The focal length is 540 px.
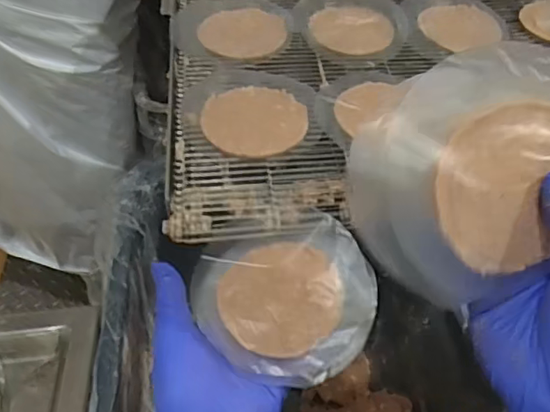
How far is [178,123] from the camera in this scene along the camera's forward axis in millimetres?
455

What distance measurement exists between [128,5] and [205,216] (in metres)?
0.487

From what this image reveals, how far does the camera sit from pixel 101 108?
31.14 inches

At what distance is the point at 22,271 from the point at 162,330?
3.578 feet

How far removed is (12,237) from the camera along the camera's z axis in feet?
3.383

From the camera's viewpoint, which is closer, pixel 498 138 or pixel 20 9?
pixel 498 138

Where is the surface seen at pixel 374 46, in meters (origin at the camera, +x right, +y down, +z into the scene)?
(0.101, -0.161, 0.529)

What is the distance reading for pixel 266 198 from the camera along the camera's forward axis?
414 mm

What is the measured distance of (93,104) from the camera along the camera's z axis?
78.4 centimetres

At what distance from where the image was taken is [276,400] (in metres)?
0.347

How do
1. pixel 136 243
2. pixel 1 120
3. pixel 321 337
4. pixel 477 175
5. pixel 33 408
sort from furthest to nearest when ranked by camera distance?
pixel 1 120 → pixel 136 243 → pixel 33 408 → pixel 321 337 → pixel 477 175

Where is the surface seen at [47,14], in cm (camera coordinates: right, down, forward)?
(-28.3, -23.9, 68.0)

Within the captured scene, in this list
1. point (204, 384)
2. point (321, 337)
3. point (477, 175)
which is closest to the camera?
point (477, 175)

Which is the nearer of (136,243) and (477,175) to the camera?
(477,175)

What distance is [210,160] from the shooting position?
429mm

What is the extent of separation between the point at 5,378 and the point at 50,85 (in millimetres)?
407

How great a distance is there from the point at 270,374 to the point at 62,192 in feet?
2.143

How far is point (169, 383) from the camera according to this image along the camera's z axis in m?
0.322

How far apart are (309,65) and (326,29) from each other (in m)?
0.055

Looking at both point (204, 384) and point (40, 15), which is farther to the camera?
point (40, 15)

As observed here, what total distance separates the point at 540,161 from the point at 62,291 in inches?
46.09

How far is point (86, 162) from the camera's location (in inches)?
33.47

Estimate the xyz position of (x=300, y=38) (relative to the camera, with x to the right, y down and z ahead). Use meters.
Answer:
(0.026, -0.169, 0.532)
